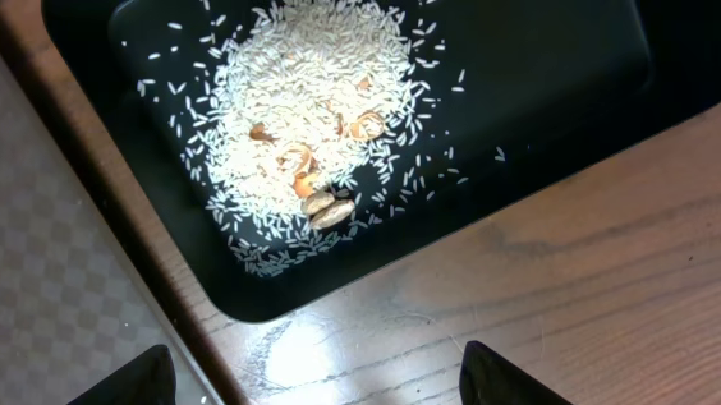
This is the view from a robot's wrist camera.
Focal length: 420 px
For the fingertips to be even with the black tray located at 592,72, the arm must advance 16.2 centimeters.
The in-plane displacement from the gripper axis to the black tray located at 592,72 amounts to 14.9 centimeters to the right and 5.6 centimeters up.
